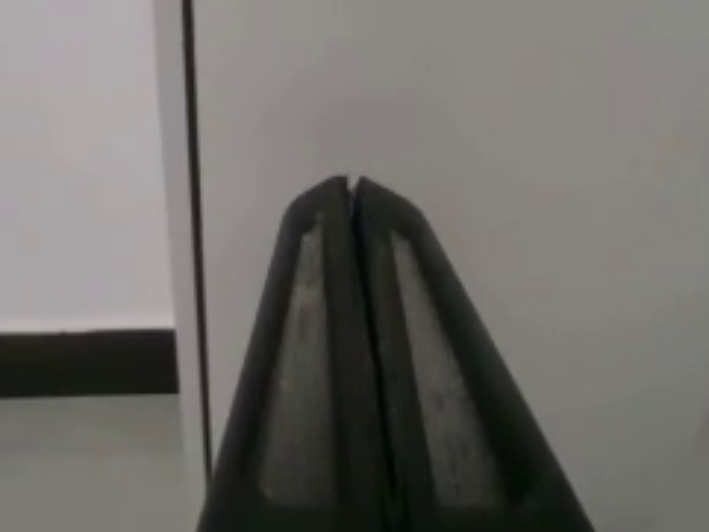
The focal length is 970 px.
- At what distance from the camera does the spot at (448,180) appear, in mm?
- 290 mm
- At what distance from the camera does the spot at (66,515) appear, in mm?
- 591 mm
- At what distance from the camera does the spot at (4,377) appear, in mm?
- 635 mm
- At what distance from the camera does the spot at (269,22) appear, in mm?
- 247 mm
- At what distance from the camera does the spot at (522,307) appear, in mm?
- 331 mm
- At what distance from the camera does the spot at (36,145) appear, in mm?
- 536 mm
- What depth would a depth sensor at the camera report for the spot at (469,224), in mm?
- 303 mm
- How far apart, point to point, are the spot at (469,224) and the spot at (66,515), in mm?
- 397 mm
